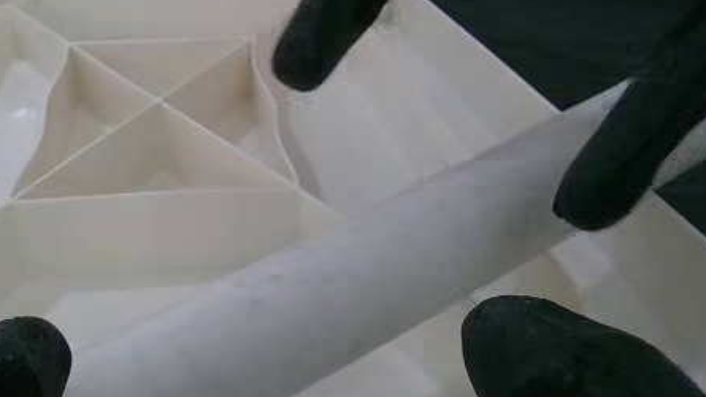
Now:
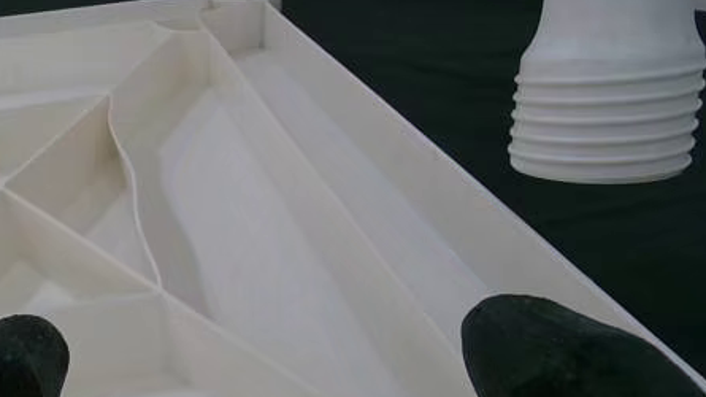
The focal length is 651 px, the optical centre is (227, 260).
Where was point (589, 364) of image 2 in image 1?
on the gripper
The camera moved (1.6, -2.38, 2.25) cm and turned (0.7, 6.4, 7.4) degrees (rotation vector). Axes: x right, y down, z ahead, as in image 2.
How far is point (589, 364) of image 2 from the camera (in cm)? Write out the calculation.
Same point in image 1: it moves with the camera, so can't triangulate
Depth by eye ≈ 7.1 cm
